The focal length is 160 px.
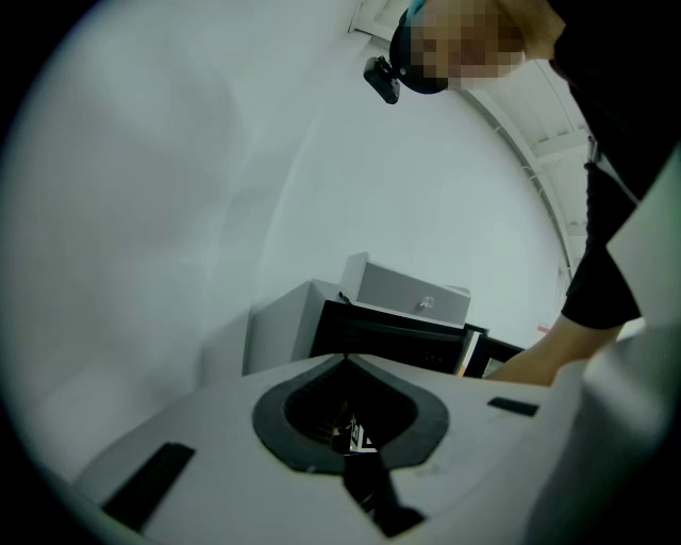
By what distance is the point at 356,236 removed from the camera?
1.967ft

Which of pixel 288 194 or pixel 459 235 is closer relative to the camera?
pixel 288 194

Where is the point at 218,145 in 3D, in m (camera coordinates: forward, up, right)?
(0.376, 0.425, -0.414)

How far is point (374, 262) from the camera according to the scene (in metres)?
0.23

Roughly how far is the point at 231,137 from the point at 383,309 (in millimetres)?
687

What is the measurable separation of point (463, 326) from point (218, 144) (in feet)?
2.83

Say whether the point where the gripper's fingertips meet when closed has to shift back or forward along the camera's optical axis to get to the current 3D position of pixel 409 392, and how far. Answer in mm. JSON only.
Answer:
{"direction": "back", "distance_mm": 53}

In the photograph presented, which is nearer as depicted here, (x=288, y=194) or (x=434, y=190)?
(x=288, y=194)

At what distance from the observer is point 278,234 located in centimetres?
52.7

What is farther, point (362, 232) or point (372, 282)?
point (362, 232)

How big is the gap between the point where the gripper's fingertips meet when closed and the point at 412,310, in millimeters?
174

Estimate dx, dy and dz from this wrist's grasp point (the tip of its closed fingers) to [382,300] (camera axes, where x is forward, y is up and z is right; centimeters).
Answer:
(12.6, 0.9, 5.3)

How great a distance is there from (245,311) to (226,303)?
0.07 m

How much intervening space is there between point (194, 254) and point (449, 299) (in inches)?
26.71

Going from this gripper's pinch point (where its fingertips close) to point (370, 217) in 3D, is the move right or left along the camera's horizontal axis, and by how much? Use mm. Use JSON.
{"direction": "right", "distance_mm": 106}

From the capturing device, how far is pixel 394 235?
0.64 meters

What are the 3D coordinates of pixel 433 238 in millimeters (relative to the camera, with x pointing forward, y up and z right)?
(691, 153, 434)

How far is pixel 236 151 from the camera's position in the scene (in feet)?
1.32

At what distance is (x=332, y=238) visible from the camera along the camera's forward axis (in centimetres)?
57.7

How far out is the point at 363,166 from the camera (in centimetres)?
58.3

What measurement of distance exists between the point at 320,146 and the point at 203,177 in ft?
1.44

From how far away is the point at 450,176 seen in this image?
2.283ft

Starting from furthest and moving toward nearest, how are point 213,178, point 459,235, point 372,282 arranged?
point 459,235, point 213,178, point 372,282

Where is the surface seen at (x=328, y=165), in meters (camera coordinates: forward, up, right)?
(0.550, 0.406, -0.052)

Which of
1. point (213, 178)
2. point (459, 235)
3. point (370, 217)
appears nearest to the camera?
point (213, 178)

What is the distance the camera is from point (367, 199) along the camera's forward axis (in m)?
0.60

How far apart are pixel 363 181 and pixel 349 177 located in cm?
5.8
